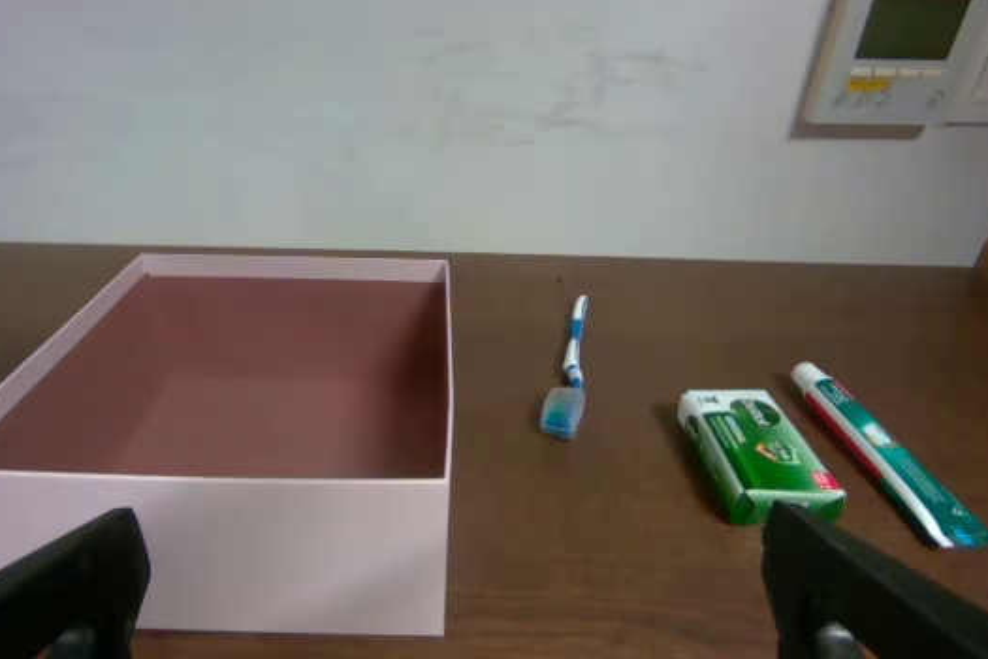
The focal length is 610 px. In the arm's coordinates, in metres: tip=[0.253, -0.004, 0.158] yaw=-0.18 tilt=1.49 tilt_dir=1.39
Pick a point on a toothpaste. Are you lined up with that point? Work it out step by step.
Toothpaste: at (947, 524)
Where the gripper would land if it went straight down: below the image
Gap right in the image ≈ 0.262 m
Gap up in the image ≈ 0.155 m
Image right, in the arm's axes = (cos(yaw), sin(yaw)) = (cos(-0.18), sin(-0.18)) = (0.984, -0.179)
Image up, in the arm's axes = (-sin(yaw), cos(yaw)) = (0.179, 0.984)
Move = gap right * image right + gap up * image up = 0.262 * (0.984, -0.179) + 0.155 * (0.179, 0.984) = (0.286, 0.106) m
Goal = tip + move = (0.253, -0.004) + (0.286, 0.106) = (0.539, 0.102) m
Length of the move = sqrt(0.286^2 + 0.106^2) = 0.305 m
Lined up (within 0.02 m)? 0.305 >= 0.02, so no
